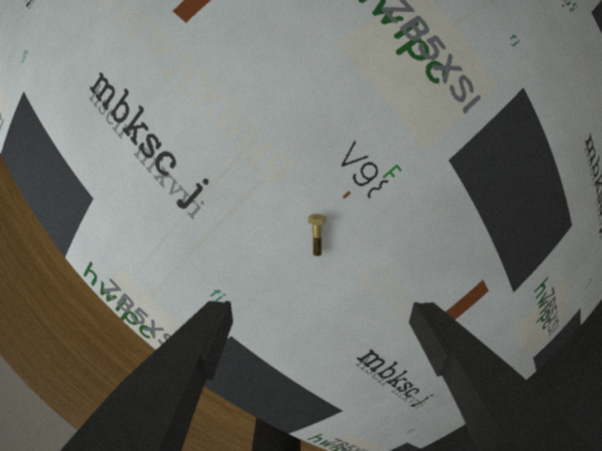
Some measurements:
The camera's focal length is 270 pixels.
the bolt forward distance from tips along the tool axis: 0.07 meters
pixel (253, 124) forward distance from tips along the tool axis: 0.07 meters
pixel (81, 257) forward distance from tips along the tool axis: 0.07 meters
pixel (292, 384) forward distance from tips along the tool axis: 0.08 meters
